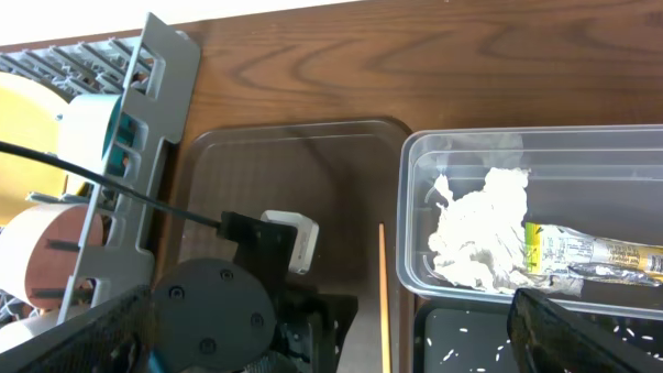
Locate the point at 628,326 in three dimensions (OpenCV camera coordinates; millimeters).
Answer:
(251, 118, 301)

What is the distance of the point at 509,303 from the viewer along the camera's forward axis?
299 mm

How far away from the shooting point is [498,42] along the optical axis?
41.4 cm

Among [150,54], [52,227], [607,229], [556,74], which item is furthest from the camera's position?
[150,54]

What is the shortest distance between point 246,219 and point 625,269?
309 millimetres

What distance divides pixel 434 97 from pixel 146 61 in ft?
1.213

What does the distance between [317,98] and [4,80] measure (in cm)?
37.3

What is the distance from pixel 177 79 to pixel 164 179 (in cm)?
13.9

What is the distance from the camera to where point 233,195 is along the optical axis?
445 millimetres

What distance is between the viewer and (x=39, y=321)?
0.356m

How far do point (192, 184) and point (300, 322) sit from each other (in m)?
0.292

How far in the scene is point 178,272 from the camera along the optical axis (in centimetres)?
16.2

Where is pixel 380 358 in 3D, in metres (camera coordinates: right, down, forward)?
(0.048, 0.167, 0.346)

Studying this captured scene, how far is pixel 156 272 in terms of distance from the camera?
44.1cm

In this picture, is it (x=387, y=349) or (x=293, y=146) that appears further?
(x=293, y=146)

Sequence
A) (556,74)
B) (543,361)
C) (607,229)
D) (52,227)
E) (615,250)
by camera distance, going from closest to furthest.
(543,361), (615,250), (607,229), (52,227), (556,74)

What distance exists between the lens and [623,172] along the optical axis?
0.338 m

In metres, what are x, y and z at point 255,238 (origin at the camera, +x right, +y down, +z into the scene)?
(-0.055, 0.037, 0.257)

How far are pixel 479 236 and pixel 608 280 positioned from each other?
0.107 metres

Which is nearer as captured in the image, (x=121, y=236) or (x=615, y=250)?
(x=615, y=250)

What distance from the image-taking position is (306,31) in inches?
19.42

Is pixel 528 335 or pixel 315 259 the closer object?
pixel 528 335

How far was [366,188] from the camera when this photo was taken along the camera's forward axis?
401 mm
